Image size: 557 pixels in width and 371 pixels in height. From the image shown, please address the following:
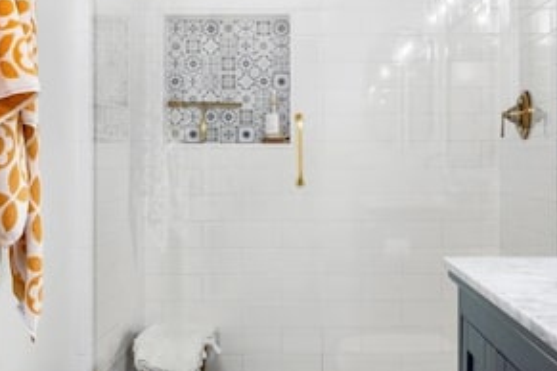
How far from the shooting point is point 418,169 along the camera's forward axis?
279 centimetres

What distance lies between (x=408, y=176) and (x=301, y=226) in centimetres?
44

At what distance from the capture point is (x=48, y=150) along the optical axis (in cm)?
219

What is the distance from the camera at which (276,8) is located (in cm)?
277

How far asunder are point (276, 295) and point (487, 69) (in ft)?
3.70

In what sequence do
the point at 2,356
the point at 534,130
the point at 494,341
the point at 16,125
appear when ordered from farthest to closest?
1. the point at 534,130
2. the point at 2,356
3. the point at 16,125
4. the point at 494,341

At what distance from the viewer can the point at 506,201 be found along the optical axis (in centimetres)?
273

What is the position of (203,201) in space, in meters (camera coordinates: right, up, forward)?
(-0.27, -0.06, 2.83)

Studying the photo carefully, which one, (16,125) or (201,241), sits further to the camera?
(201,241)

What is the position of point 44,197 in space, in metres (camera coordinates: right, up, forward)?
(-0.65, -0.03, 2.16)

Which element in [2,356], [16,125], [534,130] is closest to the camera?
[16,125]

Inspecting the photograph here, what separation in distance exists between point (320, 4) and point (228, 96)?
475 mm

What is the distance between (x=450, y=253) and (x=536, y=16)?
0.90 metres

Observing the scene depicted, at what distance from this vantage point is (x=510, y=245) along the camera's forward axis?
2.71 metres

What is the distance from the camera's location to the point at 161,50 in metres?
2.76

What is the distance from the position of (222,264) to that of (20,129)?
53.0 inches

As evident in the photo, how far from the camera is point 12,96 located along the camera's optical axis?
1508mm

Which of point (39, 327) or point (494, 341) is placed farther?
point (39, 327)

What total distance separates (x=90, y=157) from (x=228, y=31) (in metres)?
0.68

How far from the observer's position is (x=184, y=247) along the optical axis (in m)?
2.83

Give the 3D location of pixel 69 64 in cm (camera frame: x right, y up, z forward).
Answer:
(-65, 38, 241)

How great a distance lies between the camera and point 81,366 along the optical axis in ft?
8.25

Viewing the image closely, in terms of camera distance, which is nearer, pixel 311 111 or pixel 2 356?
pixel 2 356
